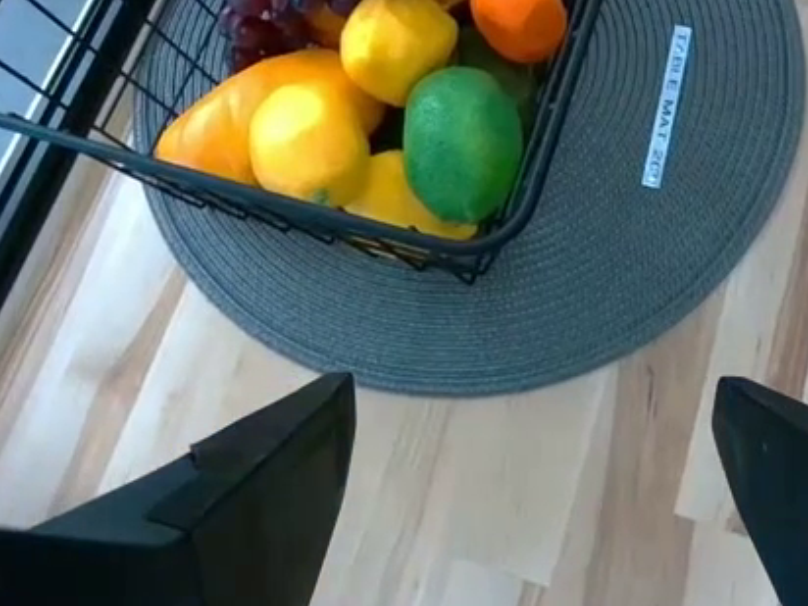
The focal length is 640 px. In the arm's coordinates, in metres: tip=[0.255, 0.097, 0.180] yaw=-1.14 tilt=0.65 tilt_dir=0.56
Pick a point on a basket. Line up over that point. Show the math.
Basket: at (252, 55)
Spot straight below the gripper: (555, 458)
Offset right in the image ≈ -0.144 m
Offset up in the image ≈ 0.190 m
Image right, in the arm's axes = (cos(yaw), sin(yaw)) = (cos(-1.14), sin(-1.14)) = (0.418, -0.909)
Image up, in the arm's axes = (-sin(yaw), cos(yaw)) = (0.909, 0.418)
Move = offset right × image right + offset up × image up = -0.144 × (0.418, -0.909) + 0.190 × (0.909, 0.418) = (0.113, 0.210) m
Target = tip + move = (0.255, 0.097) + (0.113, 0.210) = (0.368, 0.307) m
Distance to move = √(0.113² + 0.210²) = 0.238 m
Lined up before the move (within 0.02 m)? 0.238 ≥ 0.02, so no
